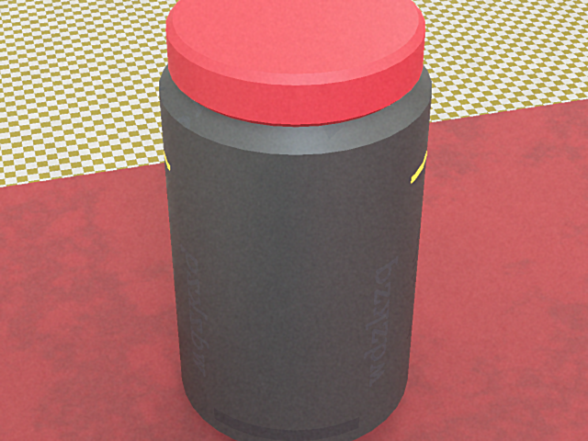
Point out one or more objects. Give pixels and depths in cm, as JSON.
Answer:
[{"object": "jar", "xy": [295, 209], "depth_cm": 28.8}]

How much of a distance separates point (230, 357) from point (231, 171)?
66 mm

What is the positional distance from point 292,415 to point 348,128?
0.097m

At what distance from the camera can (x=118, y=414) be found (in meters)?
0.362

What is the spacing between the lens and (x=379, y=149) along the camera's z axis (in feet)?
0.936

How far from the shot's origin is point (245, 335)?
31.7 cm

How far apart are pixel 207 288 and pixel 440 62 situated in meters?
2.151

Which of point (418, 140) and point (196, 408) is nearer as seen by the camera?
point (418, 140)

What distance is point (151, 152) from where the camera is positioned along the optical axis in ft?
6.948

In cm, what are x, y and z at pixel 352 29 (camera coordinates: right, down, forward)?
(1.5, -4.9, 28.9)

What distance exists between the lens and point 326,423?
336 millimetres

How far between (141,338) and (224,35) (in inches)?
5.60

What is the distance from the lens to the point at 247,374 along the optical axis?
0.326 meters

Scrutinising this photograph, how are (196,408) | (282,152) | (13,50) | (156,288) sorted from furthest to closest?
(13,50)
(156,288)
(196,408)
(282,152)

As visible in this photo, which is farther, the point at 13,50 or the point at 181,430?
the point at 13,50

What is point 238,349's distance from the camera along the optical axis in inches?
12.67

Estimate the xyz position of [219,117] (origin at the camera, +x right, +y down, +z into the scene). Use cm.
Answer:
(-1.9, -2.6, 28.4)

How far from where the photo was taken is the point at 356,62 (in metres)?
0.275
